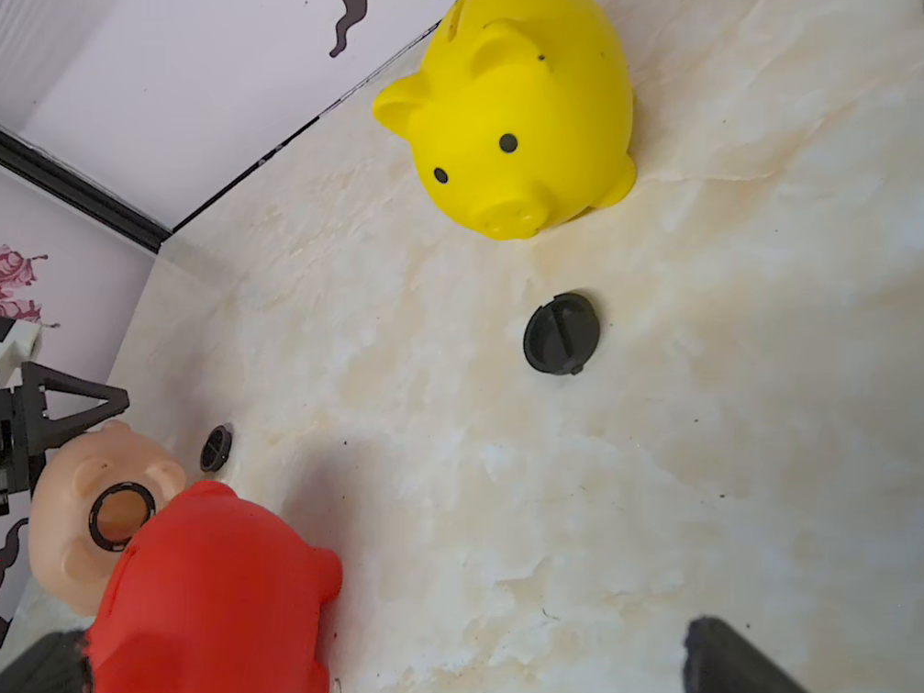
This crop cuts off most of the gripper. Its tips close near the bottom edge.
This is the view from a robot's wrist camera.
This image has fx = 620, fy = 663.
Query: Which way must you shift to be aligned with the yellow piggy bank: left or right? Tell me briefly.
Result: The answer is right.
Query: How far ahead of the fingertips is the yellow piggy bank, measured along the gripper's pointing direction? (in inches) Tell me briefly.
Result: That'd be 7.7 in.
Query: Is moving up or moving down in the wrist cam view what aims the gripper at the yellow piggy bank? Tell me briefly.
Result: Direction: up.
